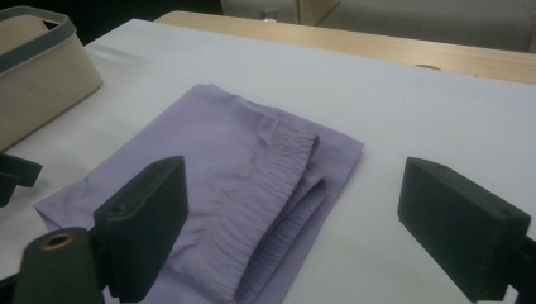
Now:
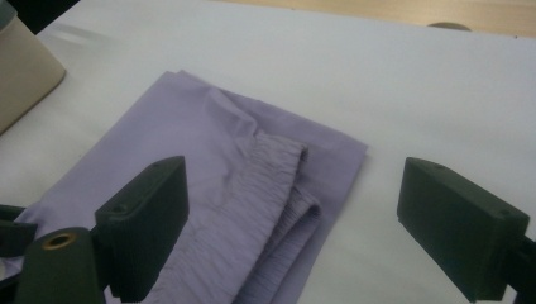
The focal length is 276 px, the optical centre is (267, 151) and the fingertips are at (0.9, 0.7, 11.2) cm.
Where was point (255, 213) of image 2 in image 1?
[278, 180]
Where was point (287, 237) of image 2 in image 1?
[302, 202]
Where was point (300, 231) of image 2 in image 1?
[310, 199]
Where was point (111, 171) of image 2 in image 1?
[147, 158]
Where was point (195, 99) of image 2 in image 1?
[222, 105]
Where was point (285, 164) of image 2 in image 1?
[302, 146]
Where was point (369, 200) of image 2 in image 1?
[365, 185]
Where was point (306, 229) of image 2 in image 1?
[316, 199]
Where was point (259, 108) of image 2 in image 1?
[277, 114]
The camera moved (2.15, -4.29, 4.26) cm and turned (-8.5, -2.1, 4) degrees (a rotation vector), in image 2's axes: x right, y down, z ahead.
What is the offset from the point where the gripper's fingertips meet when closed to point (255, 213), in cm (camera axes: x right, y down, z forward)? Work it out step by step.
In image 1: (278, 180)
Lens distortion: small
Without the rotation = (278, 180) rotated by (8.5, 2.1, -4) degrees = (289, 138)
Shift in y = 138 - 213 = -75 px
Pixels from centre = 138 - 151 = -13 px
Depth = (focal length * move down - pixels from centre * move ahead) / shift = (276 * (-4.29) - (-13) * 4.26) / (-75) = (-1184.04 - (-55.38)) / (-75) = -1128.66 / (-75) = 15.0 cm
Right of the camera = (x - centre x) * depth / focal length = (255 - 267) * 15.0 / 276 = -0.7 cm
Down from the camera = (y - centre y) * depth / focal length = (213 - 151) * 15.0 / 276 = 3.4 cm
Offset = (right, down, depth) - fingertips = (-0.7, 3.4, 15.0) - (0.9, 0.7, 11.2) = (-1.6, 2.7, 3.8) cm
Between the fingers? no
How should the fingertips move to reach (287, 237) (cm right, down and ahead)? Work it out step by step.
In image 1: (302, 202)
Lens distortion: small
Without the rotation = (302, 202) rotated by (8.5, 2.1, -4) degrees = (314, 158)
Shift in y = 158 - 237 = -79 px
Pixels from centre = 158 - 151 = 7 px
Depth = (focal length * move down - pixels from centre * move ahead) / shift = (276 * (-4.29) - 7 * 4.26) / (-79) = (-1184.04 - 29.82) / (-79) = -1213.86 / (-79) = 15.4 cm
Right of the camera = (x - centre x) * depth / focal length = (287 - 267) * 15.4 / 276 = 1.1 cm
Down from the camera = (y - centre y) * depth / focal length = (237 - 151) * 15.4 / 276 = 4.8 cm
Offset = (right, down, depth) - fingertips = (1.1, 4.8, 15.4) - (0.9, 0.7, 11.2) = (0.2, 4.1, 4.2) cm
Between the fingers? no
